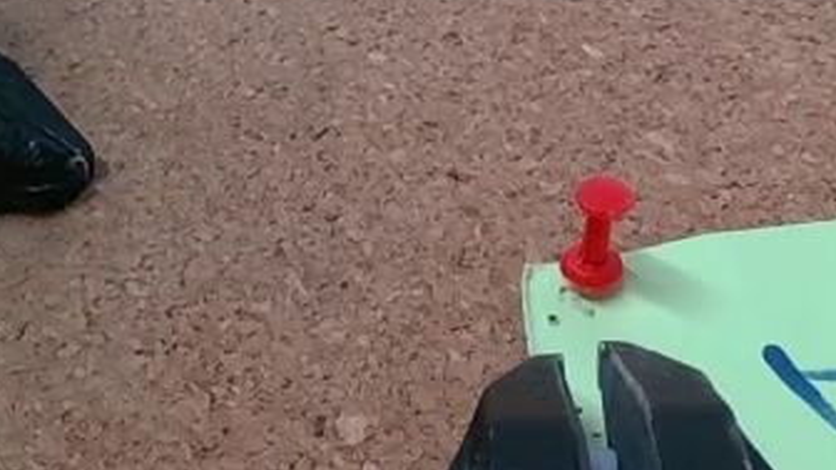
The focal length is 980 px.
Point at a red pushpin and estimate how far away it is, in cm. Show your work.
Position in the image: (593, 235)
Endpoints: (587, 294), (607, 174)
Apparent size = √((607 - 587)² + (294 - 174)²) = 122 px
Physical size ≈ 1.5 cm
Distance = focal length · physical size / apparent size = 980 · 1.5 / 122 = 12.0 cm
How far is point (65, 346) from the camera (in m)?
0.12
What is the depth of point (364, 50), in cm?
16.4
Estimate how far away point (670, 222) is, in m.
0.13
